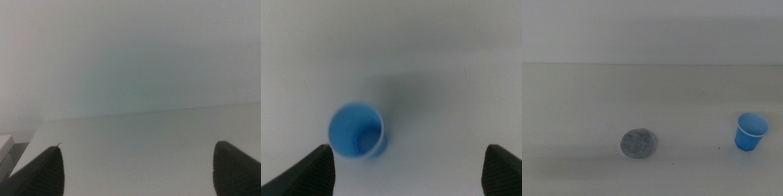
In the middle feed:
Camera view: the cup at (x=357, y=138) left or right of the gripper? Left, no doubt.
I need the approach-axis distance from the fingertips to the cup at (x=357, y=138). About 22.7 centimeters, forward only.
